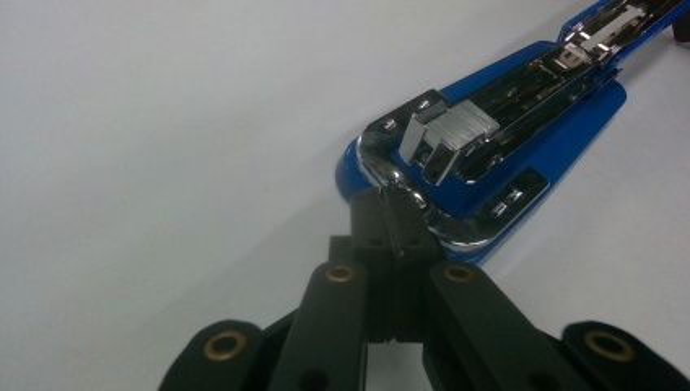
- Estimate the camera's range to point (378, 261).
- approximately 7.3 centimetres
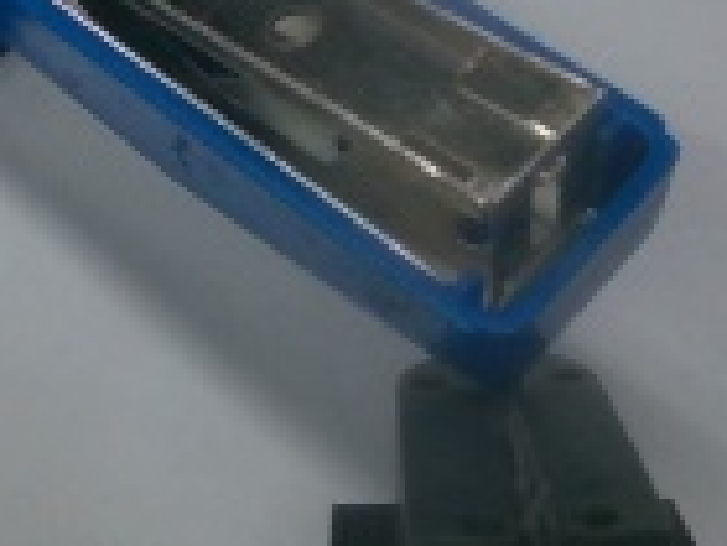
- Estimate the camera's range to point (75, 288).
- approximately 12.5 centimetres
